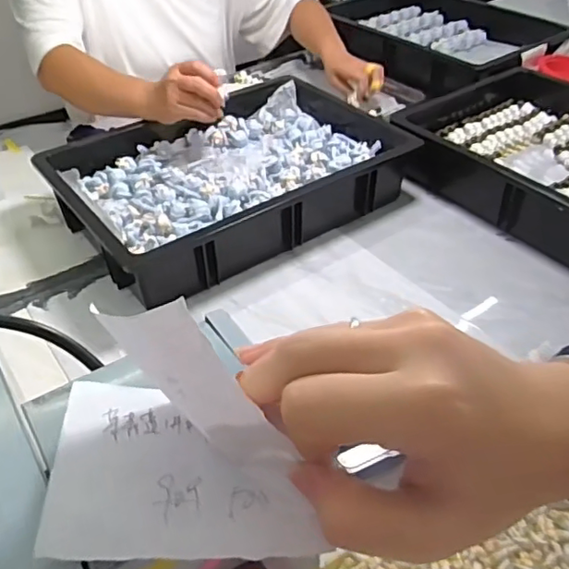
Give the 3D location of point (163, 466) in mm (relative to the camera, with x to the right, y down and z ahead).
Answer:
(-44, 66, 211)

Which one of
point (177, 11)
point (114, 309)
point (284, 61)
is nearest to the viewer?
point (114, 309)

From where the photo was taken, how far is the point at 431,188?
2.723 ft

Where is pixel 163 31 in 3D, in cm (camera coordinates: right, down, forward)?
(-21.0, -44.0, 100.8)

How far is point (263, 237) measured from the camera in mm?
706

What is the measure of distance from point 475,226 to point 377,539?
2.166 feet

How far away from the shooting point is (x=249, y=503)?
0.205 metres

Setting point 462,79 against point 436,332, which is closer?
point 436,332

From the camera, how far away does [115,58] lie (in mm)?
990

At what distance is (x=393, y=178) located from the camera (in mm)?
795

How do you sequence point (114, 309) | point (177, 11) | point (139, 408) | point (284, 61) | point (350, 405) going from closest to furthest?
1. point (350, 405)
2. point (139, 408)
3. point (114, 309)
4. point (177, 11)
5. point (284, 61)

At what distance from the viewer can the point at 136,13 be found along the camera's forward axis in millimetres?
985

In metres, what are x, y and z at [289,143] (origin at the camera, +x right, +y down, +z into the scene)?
(0.008, -0.212, 0.870)

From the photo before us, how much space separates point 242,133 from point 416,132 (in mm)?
260

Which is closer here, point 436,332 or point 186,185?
point 436,332

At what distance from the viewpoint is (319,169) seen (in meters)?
0.794

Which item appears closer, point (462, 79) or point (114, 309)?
point (114, 309)

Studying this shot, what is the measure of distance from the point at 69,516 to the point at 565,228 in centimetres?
64.5

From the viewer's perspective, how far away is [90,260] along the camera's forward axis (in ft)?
2.431

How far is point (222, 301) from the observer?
0.696 metres

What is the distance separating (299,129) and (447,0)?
0.611 metres

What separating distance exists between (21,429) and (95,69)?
2.439ft

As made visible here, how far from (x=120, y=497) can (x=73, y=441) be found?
0.090 feet
